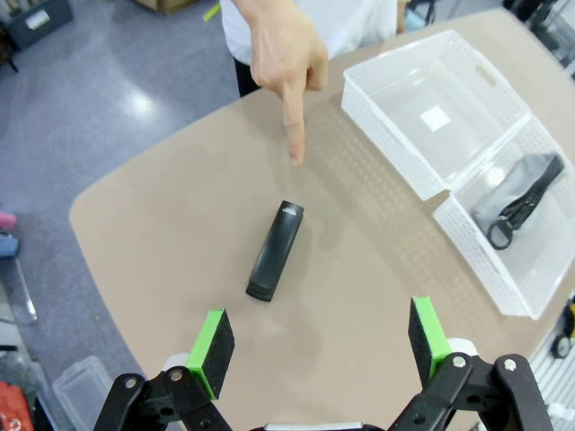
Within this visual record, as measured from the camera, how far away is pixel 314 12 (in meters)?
0.498

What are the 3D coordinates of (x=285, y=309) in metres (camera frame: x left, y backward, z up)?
(0.003, -0.383, -0.107)

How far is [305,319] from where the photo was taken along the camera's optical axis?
382 millimetres

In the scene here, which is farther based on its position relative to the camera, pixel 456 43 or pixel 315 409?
pixel 456 43

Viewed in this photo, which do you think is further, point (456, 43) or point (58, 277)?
point (58, 277)

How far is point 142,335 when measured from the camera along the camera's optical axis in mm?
357

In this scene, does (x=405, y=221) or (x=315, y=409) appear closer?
(x=315, y=409)

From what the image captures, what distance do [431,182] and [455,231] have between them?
0.254ft

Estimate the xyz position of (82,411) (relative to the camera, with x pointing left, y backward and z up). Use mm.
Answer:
(862, -999, -800)

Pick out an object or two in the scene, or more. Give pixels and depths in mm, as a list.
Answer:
- small white label (436, 118): 494 mm

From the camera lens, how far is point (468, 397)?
8.3cm

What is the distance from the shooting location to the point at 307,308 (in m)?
0.386

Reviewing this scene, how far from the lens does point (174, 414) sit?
9.3cm

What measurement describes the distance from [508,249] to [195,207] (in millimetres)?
474

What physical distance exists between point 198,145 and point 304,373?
1.089 ft

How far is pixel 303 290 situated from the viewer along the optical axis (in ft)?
1.286

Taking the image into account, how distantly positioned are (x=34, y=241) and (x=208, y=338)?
1.621 meters

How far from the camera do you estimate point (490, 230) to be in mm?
373
